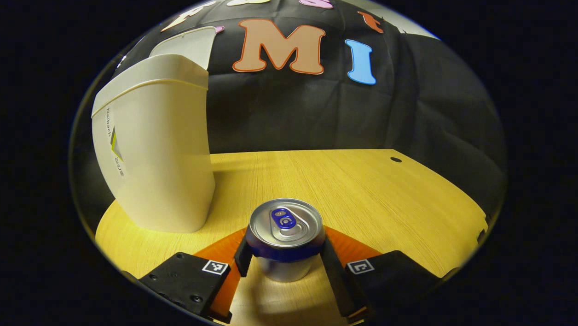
Operator: Checking: how far is the bench at pixel x=361, y=191 from the pop can at pixel x=285, y=237? Roughly is fine.
Robot: 274 mm.
Operator: How far back from the lens is the pop can at pixel x=285, y=237? Roughly is fine.
Robot: 92 mm.
Operator: What's the distance between the spot at x=221, y=188 and the spot at x=354, y=139? Roughly is fine.
Robot: 561 mm.
Operator: How far back from the lens is the bench at pixel x=361, y=191? Roughly is fine.
Robot: 304 mm.
Operator: How far away from the viewer does the spot at x=342, y=249 sit? Roughly is fine.
Robot: 89 mm.
